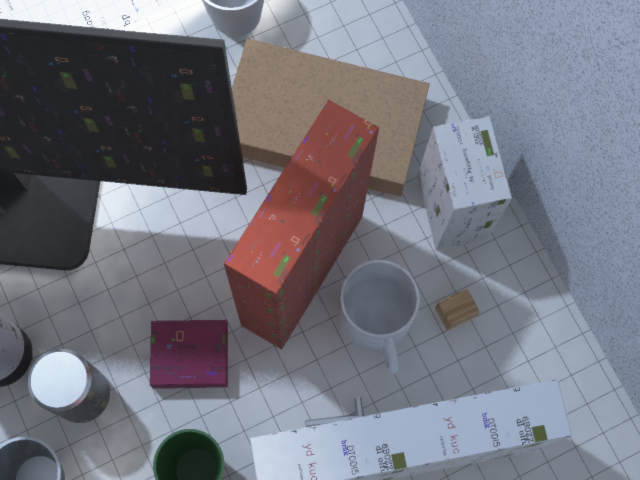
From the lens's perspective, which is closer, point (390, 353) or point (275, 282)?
point (275, 282)

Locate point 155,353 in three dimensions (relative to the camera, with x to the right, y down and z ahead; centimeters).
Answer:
(-18.7, 12.9, 120.9)

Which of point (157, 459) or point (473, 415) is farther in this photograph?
point (157, 459)

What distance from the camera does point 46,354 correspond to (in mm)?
1115

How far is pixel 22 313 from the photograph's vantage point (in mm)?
1248

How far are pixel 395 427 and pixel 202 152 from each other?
32.9cm

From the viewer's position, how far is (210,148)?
3.426ft

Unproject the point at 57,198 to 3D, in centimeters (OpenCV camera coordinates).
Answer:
(-31.5, -5.0, 127.7)

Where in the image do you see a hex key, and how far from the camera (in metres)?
(335, 418), 1.214 metres

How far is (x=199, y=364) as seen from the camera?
3.958 ft

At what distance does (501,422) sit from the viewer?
101.9 cm

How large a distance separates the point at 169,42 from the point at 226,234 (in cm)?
47.5

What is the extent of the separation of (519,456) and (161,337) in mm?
430

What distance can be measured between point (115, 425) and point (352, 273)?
32.3 cm

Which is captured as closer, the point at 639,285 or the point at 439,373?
the point at 639,285

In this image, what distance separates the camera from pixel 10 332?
1.144m

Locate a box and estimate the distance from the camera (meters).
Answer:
(463, 182), 1.129 meters

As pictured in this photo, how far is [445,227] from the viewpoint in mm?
1188

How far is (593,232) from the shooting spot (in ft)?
3.654
